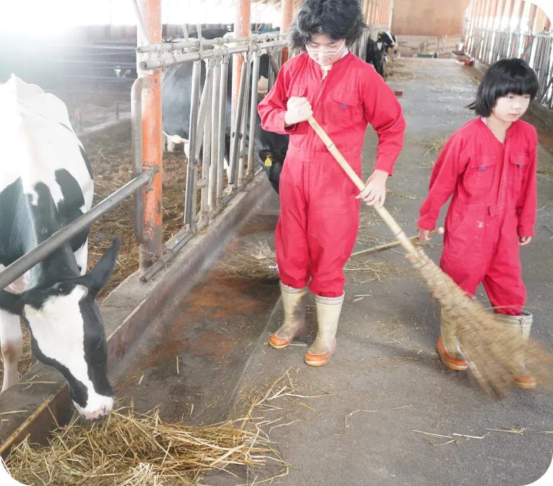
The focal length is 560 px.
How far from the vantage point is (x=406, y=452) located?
2.25m

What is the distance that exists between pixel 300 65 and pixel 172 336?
169 cm

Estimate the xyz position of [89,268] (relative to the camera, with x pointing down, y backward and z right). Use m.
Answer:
(0.18, -3.93, -1.31)

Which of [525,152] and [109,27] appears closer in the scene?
[525,152]

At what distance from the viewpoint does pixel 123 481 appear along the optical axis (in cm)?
201

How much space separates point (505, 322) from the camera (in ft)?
8.70

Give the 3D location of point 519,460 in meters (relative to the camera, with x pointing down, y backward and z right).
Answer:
(0.86, -2.22, 0.96)

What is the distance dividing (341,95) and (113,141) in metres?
5.36

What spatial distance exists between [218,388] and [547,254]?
9.30 feet

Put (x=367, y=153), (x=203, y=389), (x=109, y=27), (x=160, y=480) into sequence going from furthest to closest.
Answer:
(x=109, y=27), (x=367, y=153), (x=203, y=389), (x=160, y=480)

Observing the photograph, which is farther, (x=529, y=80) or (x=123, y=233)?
(x=123, y=233)

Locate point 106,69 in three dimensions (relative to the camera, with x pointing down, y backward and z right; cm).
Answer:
(-334, -1071, -327)

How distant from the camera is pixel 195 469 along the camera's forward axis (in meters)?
2.11

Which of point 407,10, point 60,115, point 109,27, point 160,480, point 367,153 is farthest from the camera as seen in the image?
point 407,10

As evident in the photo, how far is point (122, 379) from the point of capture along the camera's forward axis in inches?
112

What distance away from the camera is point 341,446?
2.27 metres

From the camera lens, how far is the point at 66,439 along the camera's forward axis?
7.47 ft

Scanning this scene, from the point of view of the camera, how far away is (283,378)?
8.90 ft

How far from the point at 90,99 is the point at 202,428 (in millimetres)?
9396

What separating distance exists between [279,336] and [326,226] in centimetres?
73

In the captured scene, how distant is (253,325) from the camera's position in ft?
11.2

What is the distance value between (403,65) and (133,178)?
67.8 feet

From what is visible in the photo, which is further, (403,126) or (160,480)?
(403,126)
